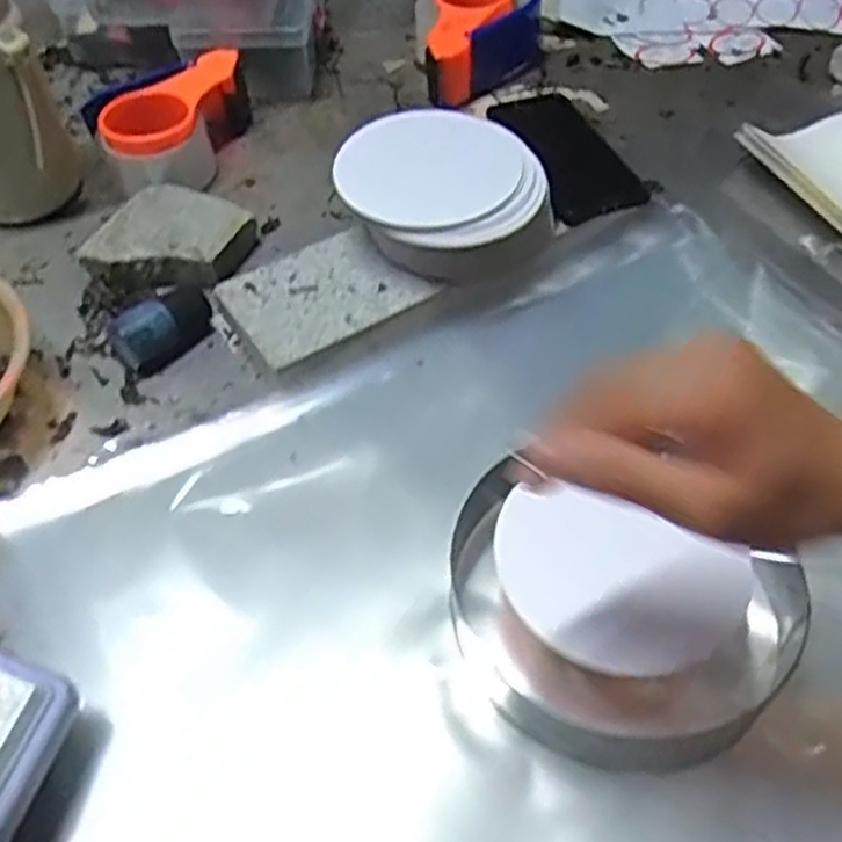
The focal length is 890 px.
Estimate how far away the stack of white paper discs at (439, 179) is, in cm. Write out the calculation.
Edge pixels: (332, 180), (547, 180)
Real span ≈ 16.2 cm
Span in the image = 547 − 332 = 215 px
Depth = focal length × real span / span in the image = 890 × 16.2 / 215 = 67.1 cm
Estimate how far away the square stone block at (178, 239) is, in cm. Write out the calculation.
Edge pixels: (77, 251), (258, 235)
Real span ≈ 14.7 cm
Span in the image = √((258 − 77)² + (251 − 235)²) = 182 px
Depth = focal length × real span / span in the image = 890 × 14.7 / 182 = 71.9 cm
